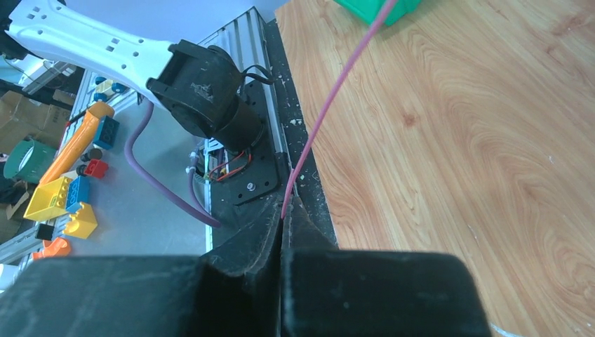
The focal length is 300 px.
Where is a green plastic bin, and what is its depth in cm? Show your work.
Pixel: (29, 161)
Edges: (21, 179), (38, 141)
Size in pixels = √((38 − 21)² + (179 − 141)²) = 42 px
Actual size ≈ 31.0 cm
Distance = focal length × actual size / size in pixels = 300 × 31.0 / 42 = 221.4 cm
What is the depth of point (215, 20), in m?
0.602
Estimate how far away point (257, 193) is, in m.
0.371
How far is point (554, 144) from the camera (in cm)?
25.2
